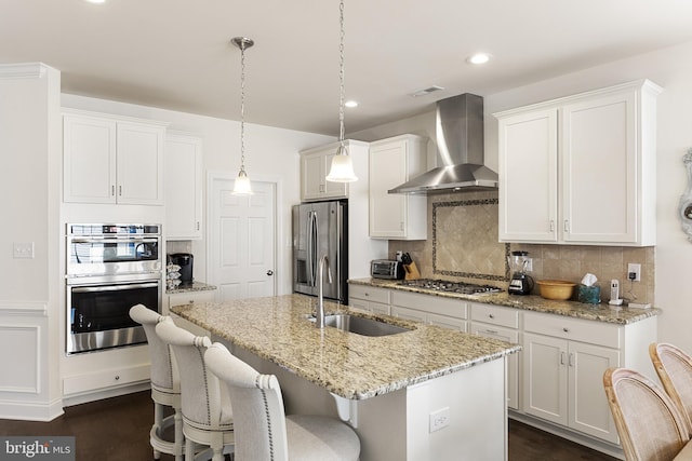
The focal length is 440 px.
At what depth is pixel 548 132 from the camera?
3301 millimetres

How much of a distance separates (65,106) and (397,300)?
3537 mm

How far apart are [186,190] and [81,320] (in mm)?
1469

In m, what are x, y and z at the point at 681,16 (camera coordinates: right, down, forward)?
(1.94, -1.24, 2.55)

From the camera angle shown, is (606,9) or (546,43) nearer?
(606,9)

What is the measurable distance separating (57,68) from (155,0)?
1.55 metres

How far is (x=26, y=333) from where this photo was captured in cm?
340

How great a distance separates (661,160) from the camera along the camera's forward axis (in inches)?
118

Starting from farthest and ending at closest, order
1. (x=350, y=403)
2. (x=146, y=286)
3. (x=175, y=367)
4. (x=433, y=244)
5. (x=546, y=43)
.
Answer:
(x=433, y=244) → (x=146, y=286) → (x=546, y=43) → (x=175, y=367) → (x=350, y=403)

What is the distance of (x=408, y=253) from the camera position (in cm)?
493

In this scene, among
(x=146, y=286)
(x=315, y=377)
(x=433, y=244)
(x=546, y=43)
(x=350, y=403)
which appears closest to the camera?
(x=315, y=377)

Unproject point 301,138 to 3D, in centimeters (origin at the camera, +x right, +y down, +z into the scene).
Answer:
(-56, -115, 553)

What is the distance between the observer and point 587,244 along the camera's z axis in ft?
10.3

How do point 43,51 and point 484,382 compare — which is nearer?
point 484,382

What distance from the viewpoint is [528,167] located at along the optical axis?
3436mm

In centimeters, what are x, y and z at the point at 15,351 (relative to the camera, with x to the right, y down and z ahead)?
(-255, 93, 340)

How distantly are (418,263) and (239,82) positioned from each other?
258 cm

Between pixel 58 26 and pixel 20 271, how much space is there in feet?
6.14

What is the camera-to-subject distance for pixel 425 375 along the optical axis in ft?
5.34

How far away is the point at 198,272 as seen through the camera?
471cm

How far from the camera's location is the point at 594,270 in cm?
334

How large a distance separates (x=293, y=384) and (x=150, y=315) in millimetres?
869

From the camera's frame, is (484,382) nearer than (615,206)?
Yes
